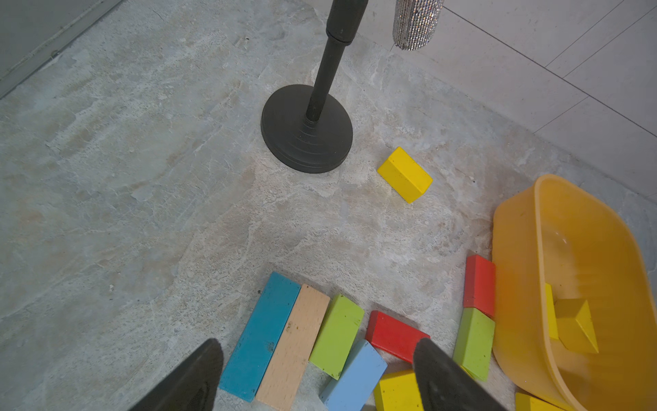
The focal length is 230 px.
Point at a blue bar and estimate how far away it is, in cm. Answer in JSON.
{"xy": [345, 396], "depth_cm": 18.5}
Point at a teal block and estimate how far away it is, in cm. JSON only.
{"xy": [247, 364], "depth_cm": 17.4}
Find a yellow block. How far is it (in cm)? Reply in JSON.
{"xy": [400, 170], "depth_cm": 26.3}
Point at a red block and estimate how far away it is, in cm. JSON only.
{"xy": [391, 336], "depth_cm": 21.1}
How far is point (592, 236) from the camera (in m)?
0.31
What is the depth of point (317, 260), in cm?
22.9
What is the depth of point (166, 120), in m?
0.23
